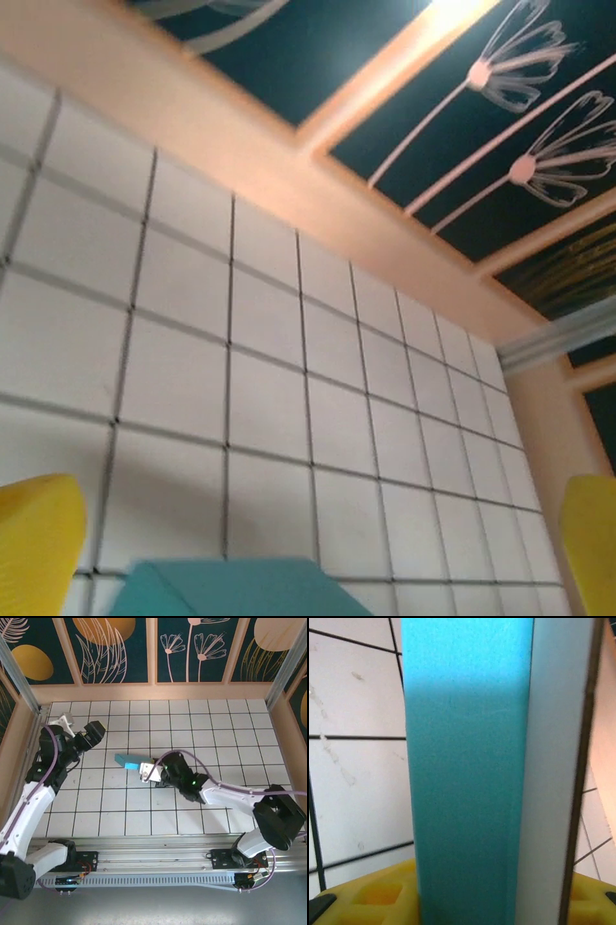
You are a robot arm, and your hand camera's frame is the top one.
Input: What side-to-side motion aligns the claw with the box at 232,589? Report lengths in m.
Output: 0.042 left
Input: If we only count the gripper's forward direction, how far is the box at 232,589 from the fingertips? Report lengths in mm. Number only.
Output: 94
